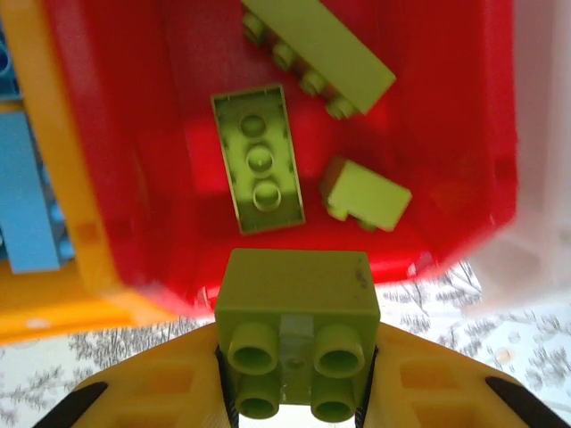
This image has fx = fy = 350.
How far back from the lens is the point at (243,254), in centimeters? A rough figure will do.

Looks like 8 centimeters.

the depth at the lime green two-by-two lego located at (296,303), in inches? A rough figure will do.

Close to 3 inches.

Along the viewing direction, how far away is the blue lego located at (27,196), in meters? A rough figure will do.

Roughly 0.14 meters.

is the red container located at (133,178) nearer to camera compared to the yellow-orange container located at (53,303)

yes

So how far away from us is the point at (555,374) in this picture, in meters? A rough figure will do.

The depth is 0.22 meters.

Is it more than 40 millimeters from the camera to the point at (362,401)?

yes

